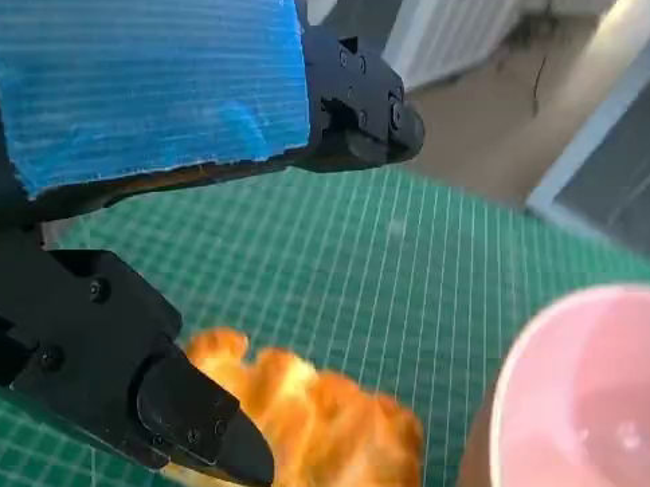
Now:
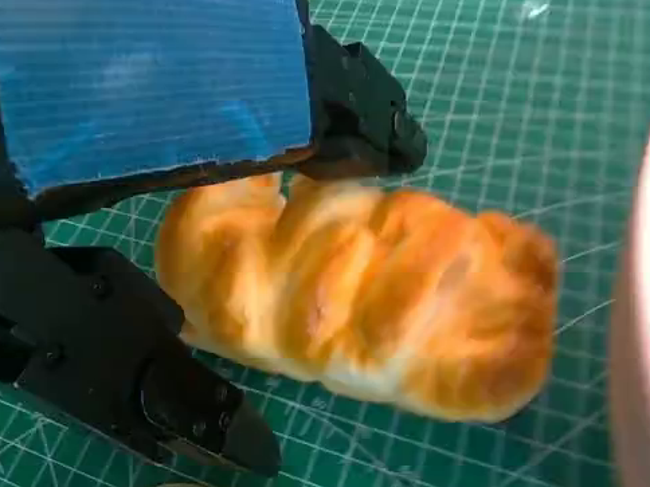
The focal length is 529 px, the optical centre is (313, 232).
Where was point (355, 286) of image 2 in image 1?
[307, 443]
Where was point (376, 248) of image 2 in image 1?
[320, 417]
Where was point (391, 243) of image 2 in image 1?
[330, 414]
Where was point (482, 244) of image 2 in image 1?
[381, 419]
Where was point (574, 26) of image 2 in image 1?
[421, 246]
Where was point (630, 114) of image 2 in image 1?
[453, 318]
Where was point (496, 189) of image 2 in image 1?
[371, 363]
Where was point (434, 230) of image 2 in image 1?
[357, 407]
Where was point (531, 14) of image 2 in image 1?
[394, 229]
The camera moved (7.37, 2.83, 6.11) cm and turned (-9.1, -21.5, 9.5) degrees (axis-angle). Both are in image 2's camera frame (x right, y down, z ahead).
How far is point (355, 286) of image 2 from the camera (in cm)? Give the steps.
Same point in image 1: (307, 443)
Lens distortion: small
With the camera's turn undone = (307, 443) rotated by (9.1, 21.5, -9.5) degrees = (539, 344)
Parallax in x = 539 − 355 = 184 px
Pixels from centre = 539 − 313 = 226 px
Depth = (focal length × move right − pixels from centre × move ahead) ÷ parallax = (529 × 7.37 − 226 × 6.11) ÷ 184 = (3898.73 − 1380.86) ÷ 184 = 2517.87 ÷ 184 = 13.7 cm
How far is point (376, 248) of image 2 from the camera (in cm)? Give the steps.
Same point in image 1: (320, 417)
Lens distortion: small
With the camera's turn undone = (320, 417) rotated by (9.1, 21.5, -9.5) degrees = (550, 317)
Parallax in x = 550 − 376 = 174 px
Pixels from centre = 550 − 313 = 237 px
Depth = (focal length × move right − pixels from centre × move ahead) ÷ parallax = (529 × 7.37 − 237 × 6.11) ÷ 174 = (3898.73 − 1448.07) ÷ 174 = 2450.66 ÷ 174 = 14.1 cm
